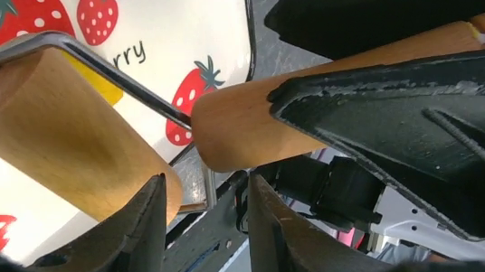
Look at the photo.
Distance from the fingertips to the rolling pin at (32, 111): 6.6 cm.
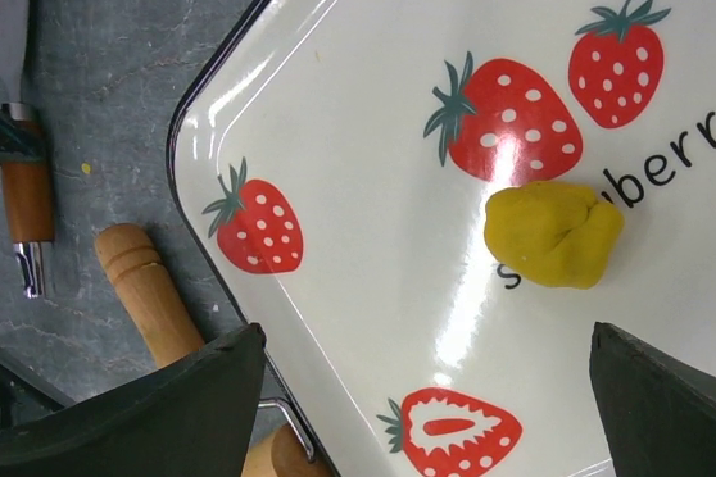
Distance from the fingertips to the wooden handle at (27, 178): 33.4 cm.
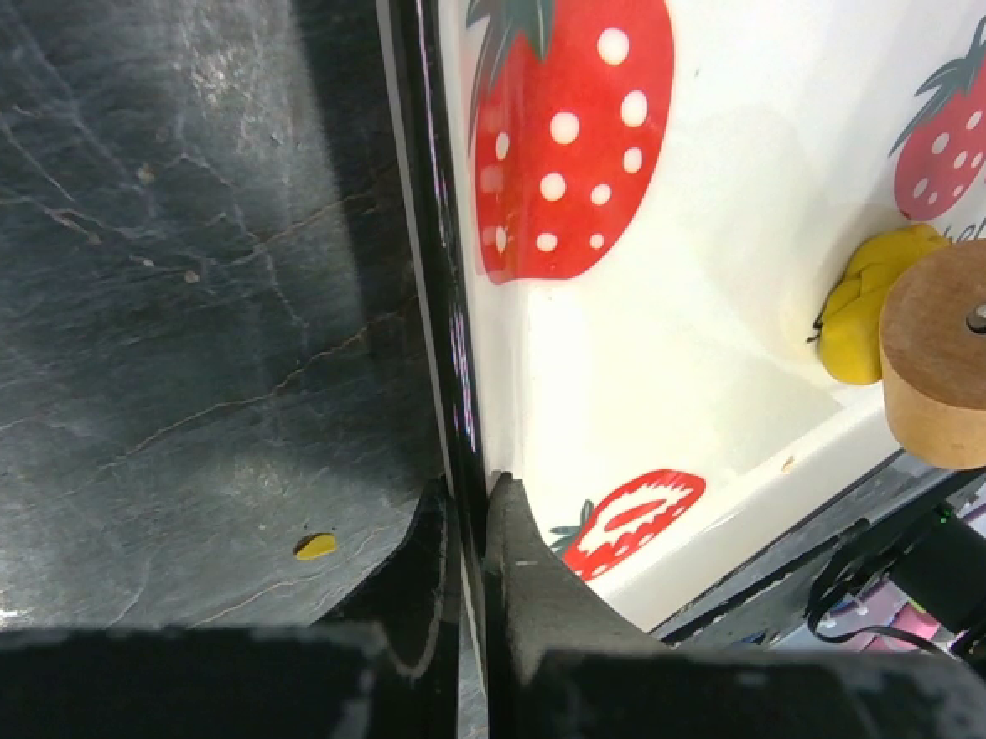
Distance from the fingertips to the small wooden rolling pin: 11.4 cm.
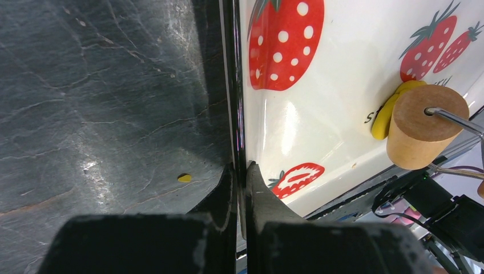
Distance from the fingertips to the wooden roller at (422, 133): 12.7 cm.
